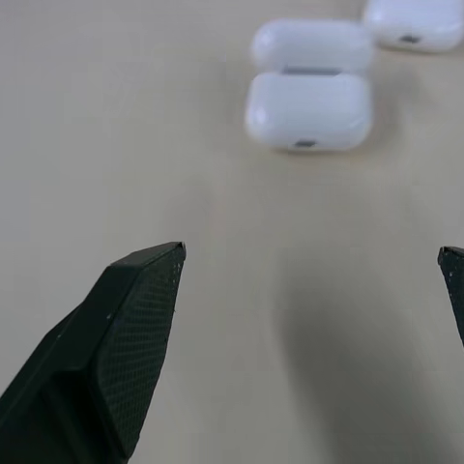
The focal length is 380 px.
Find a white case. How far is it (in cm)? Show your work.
Location: (295, 111)
Opposite edges: (247, 111), (371, 112)
Size in pixels = sqrt((371 - 247)^2 + (112 - 111)^2) = 124 px
Physical size: about 5.3 cm
Distance = focal length * physical size / size in pixels = 380 * 5.3 / 124 = 16.2 cm
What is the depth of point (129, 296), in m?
0.066
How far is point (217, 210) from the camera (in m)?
0.152
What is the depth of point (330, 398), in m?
0.115
